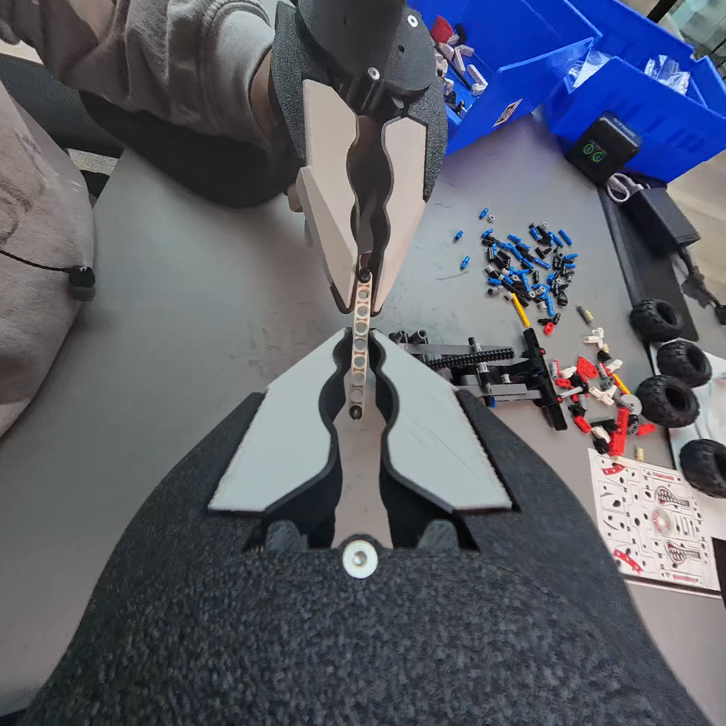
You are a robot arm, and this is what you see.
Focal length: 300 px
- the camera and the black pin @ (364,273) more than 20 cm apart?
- No.
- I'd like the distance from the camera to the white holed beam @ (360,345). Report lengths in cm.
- Approx. 14.0 cm.
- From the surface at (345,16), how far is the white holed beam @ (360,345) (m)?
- Approx. 0.154 m.
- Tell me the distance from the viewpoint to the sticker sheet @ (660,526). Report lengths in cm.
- Approx. 28.6 cm.
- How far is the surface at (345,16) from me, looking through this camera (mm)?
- Approx. 142 mm.
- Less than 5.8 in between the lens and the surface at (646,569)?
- No.
